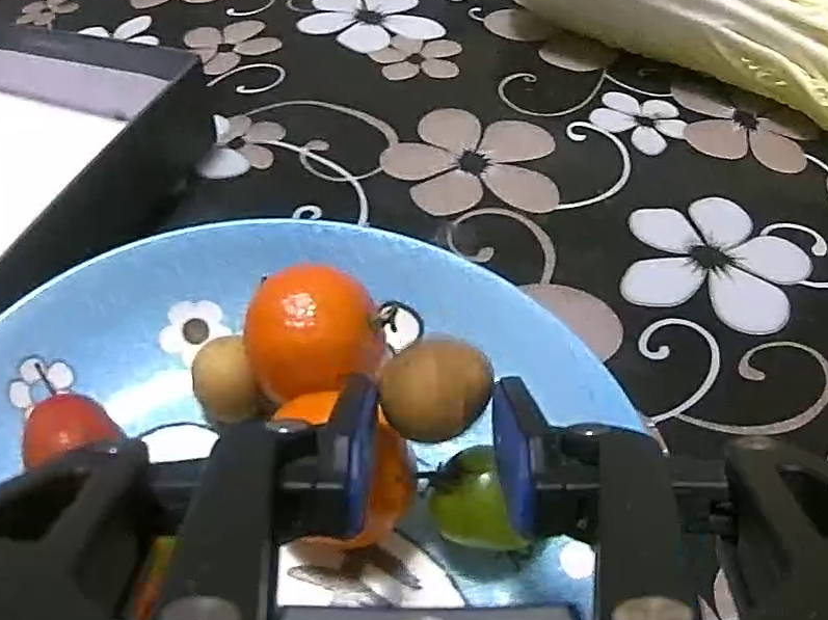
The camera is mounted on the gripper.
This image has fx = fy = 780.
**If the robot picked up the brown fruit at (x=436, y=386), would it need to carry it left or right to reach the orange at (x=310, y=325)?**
Left

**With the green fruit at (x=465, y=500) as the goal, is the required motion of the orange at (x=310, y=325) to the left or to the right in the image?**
Right

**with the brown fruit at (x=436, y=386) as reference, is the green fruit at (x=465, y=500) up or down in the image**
Down

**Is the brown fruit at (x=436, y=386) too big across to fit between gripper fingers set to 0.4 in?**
Yep

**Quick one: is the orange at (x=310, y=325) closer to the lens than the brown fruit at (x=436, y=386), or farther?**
Farther

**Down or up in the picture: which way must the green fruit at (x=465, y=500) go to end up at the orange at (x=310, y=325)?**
Up

